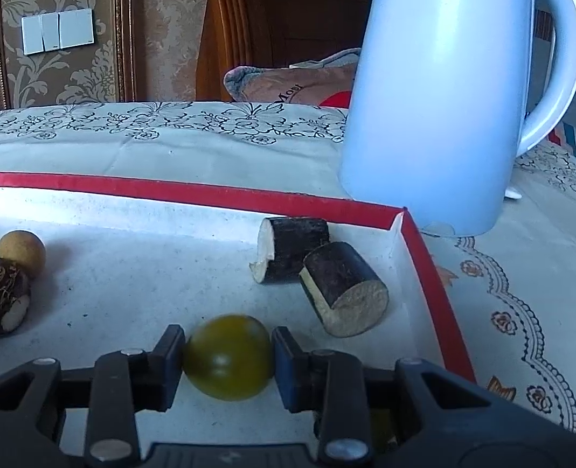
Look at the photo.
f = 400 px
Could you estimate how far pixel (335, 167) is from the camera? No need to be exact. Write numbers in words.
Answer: fourteen inches
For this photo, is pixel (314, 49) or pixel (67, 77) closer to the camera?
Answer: pixel (67, 77)
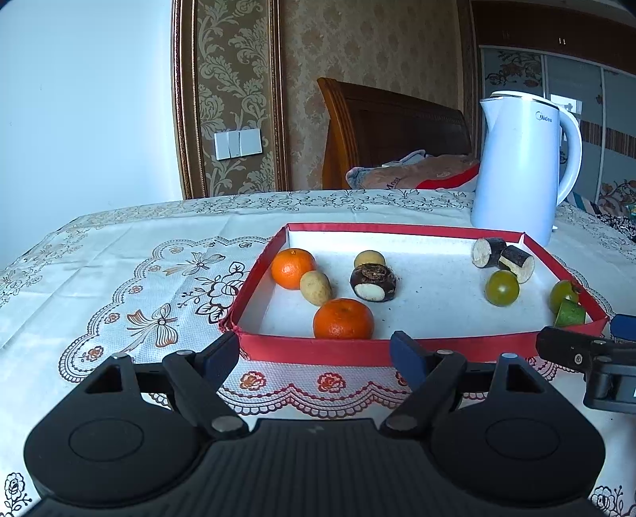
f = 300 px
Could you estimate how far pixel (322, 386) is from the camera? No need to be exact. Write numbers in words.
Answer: seven inches
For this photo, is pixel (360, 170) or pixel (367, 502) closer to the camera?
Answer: pixel (367, 502)
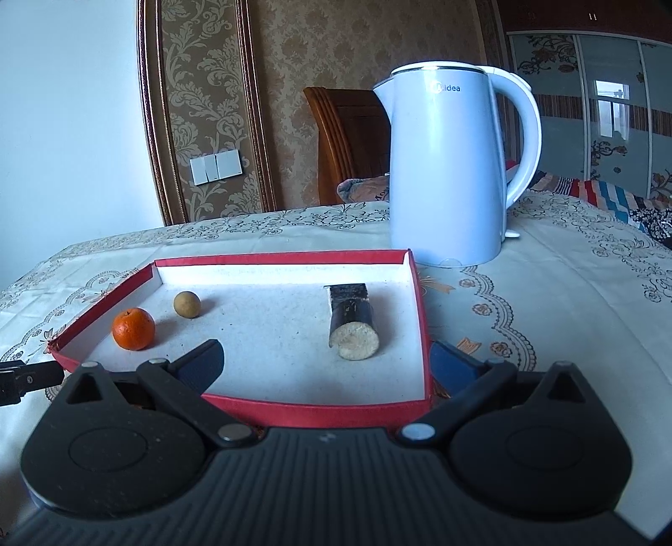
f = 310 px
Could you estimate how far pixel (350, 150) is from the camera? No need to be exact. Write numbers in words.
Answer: forty-eight inches
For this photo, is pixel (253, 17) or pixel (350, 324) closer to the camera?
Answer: pixel (350, 324)
